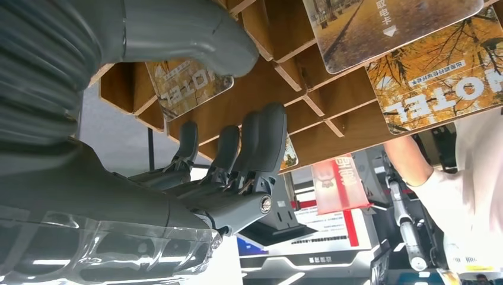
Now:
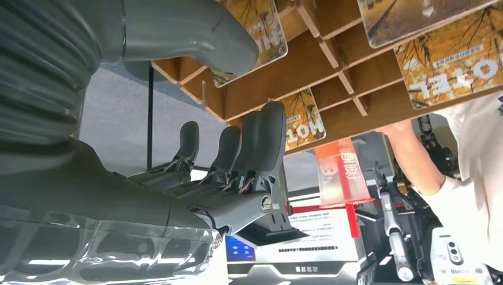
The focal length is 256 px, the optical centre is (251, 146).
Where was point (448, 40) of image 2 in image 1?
[425, 55]
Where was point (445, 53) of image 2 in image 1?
[422, 69]
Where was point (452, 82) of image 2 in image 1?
[432, 104]
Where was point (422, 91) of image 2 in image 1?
[399, 113]
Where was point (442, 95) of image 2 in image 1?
[422, 119]
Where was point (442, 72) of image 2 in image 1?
[419, 92]
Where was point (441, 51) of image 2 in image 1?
[417, 67]
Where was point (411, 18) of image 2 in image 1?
[372, 39]
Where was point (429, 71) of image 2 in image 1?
[405, 91]
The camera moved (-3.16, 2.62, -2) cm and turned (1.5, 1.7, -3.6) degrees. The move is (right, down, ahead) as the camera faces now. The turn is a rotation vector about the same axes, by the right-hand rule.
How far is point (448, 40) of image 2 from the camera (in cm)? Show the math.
Match in image 1: (425, 55)
Lens distortion: small
With the camera's turn undone = (425, 55) rotated by (-1.5, -1.7, 3.6) degrees = (418, 75)
Shift in y = 75 - 40 = 35 px
Pixels from centre = 75 - 146 = -71 px
Depth = (focal length * move down - pixels from centre * move ahead) / shift = (256 * 2.62 - (-71) * (-2)) / 35 = (670.72 - 142) / 35 = 528.72 / 35 = 15.1 cm
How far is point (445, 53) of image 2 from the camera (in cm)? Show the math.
Match in image 1: (422, 69)
Lens distortion: small
With the camera's turn undone = (422, 69) rotated by (-1.5, -1.7, 3.6) degrees = (414, 88)
Shift in y = 88 - 53 = 35 px
Pixels from centre = 88 - 146 = -58 px
Depth = (focal length * move down - pixels from centre * move ahead) / shift = (256 * 2.62 - (-58) * (-2)) / 35 = (670.72 - 116) / 35 = 554.72 / 35 = 15.8 cm
